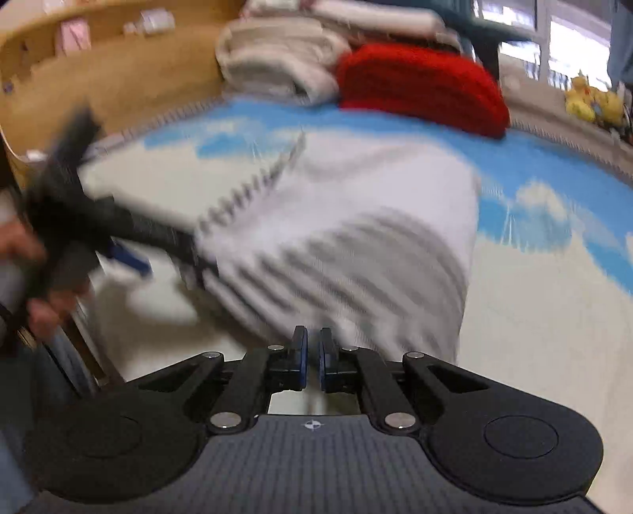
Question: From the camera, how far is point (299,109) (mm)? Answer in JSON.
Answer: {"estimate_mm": 939}

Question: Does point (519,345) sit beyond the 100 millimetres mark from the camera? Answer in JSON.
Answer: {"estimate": true}

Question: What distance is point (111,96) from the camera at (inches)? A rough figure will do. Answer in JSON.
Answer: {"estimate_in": 31}

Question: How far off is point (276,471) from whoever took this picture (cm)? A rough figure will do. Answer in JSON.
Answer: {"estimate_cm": 4}

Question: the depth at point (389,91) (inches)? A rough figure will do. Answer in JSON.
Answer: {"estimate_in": 32}

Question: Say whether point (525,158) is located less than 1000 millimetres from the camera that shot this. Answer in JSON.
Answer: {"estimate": true}

